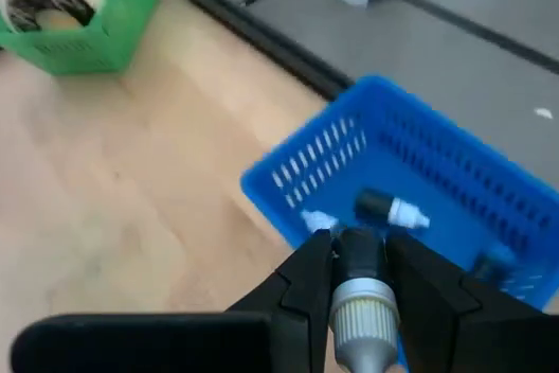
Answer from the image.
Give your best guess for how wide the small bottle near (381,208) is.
approximately 1.7 cm
